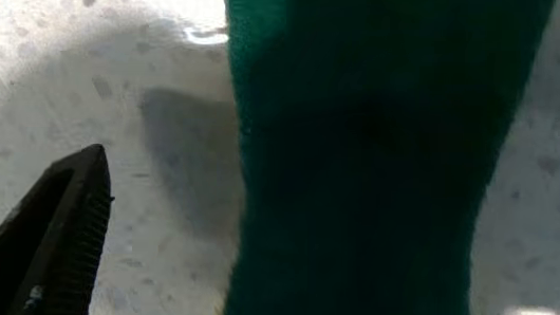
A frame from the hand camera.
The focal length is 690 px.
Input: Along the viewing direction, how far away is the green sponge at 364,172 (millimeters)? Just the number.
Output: 134
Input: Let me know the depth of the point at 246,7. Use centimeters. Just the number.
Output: 12.1
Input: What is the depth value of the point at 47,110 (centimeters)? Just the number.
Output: 15.0
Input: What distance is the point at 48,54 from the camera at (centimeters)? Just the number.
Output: 14.6
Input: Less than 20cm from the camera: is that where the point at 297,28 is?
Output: yes
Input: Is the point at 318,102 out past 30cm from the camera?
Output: no
